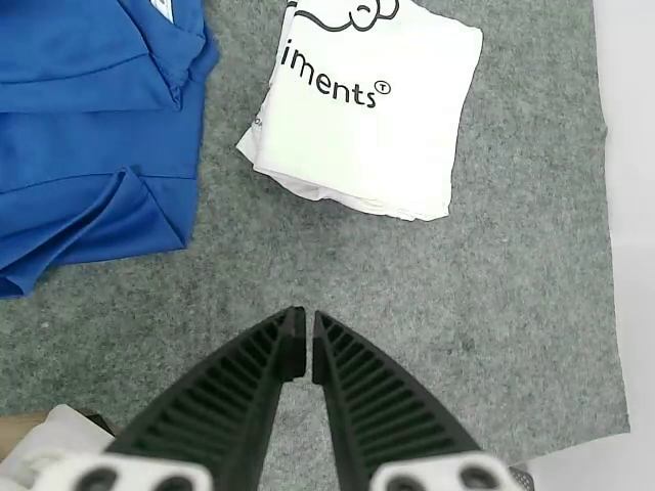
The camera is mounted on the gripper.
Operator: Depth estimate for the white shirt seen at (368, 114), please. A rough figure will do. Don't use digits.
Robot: Twelve inches
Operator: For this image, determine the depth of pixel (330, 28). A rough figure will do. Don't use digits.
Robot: Twelve inches
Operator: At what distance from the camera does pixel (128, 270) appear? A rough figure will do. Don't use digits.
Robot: Ten inches
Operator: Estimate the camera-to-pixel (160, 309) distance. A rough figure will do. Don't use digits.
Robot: Ten inches
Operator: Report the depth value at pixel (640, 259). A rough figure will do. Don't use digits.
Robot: Seventeen inches
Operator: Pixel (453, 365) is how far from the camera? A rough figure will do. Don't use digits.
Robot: Fourteen inches
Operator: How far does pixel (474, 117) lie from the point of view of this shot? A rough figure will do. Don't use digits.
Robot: Fifteen inches
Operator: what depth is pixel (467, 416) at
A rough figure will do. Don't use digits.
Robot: Fourteen inches
